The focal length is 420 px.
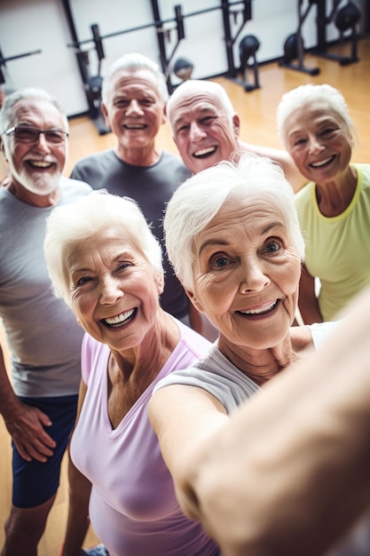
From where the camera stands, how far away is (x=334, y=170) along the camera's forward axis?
1.61m

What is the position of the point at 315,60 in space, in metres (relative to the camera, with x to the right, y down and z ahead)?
(2.54, -4.23, 8.12)

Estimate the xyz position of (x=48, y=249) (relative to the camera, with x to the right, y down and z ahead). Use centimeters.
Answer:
(-43, -9, 132)

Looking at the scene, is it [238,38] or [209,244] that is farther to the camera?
[238,38]

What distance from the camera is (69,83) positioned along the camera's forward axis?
8156mm

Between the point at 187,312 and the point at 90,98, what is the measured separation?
6.79 m

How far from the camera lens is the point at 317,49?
8.71m

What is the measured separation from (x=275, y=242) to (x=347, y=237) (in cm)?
79

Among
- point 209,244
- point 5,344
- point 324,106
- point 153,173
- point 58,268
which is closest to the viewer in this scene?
point 209,244

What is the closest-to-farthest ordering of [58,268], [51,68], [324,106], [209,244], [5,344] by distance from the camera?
[209,244] → [58,268] → [324,106] → [5,344] → [51,68]

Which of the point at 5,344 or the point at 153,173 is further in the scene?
the point at 5,344

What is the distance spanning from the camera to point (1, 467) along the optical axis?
7.90 feet

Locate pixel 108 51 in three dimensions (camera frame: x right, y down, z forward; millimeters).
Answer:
(-1493, -4418, 8148)

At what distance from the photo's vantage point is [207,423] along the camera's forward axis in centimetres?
66

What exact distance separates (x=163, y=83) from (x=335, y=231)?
124 centimetres

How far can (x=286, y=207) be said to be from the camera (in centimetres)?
96

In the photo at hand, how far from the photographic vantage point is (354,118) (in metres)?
4.82

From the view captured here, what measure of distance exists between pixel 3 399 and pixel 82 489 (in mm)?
498

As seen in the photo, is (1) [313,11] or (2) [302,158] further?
(1) [313,11]

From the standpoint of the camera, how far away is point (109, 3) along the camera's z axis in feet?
25.8

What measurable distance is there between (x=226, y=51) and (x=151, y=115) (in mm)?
7139

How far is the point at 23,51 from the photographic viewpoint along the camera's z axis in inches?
301

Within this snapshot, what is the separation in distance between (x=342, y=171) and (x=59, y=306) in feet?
4.13
